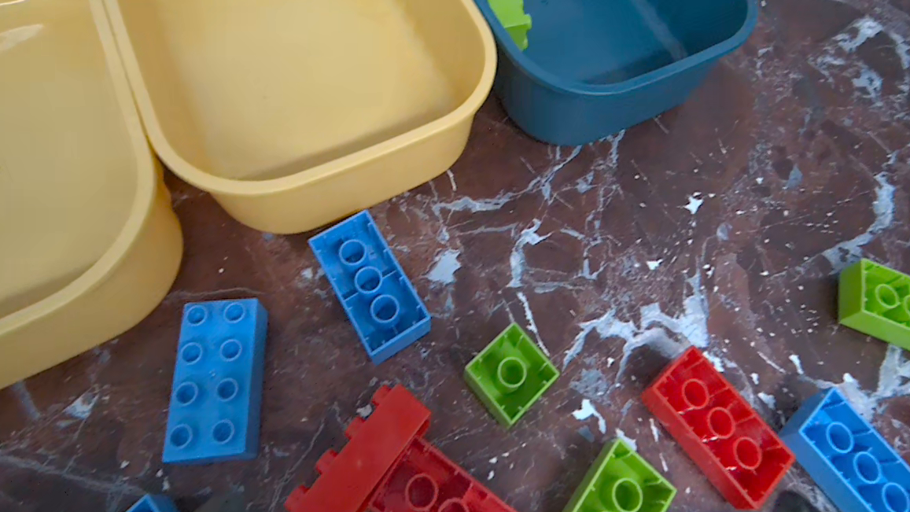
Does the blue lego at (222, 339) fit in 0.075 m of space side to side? Yes
